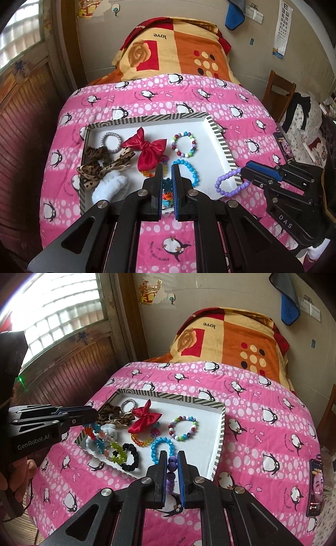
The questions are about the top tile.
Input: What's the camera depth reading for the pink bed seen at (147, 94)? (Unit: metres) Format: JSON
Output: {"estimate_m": 0.401}
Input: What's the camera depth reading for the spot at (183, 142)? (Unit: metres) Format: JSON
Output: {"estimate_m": 0.325}
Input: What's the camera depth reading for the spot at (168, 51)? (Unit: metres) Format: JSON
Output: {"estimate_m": 0.445}
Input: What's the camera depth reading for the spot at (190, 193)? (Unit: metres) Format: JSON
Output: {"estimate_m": 0.077}
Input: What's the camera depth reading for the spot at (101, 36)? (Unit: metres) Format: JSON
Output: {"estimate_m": 0.451}
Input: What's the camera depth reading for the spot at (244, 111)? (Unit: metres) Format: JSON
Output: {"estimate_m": 0.413}
